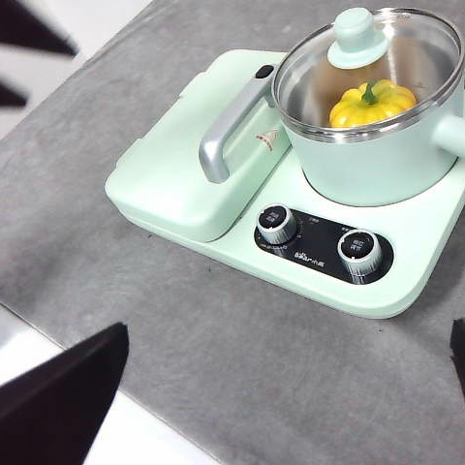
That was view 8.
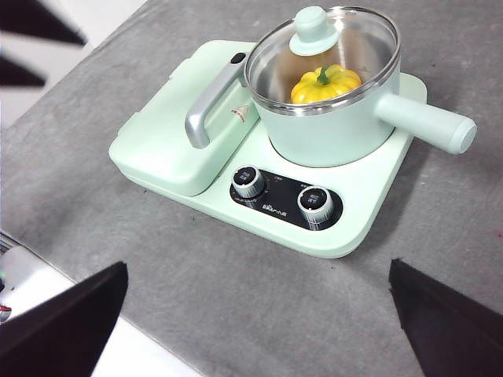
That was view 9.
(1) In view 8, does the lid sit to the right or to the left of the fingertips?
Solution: right
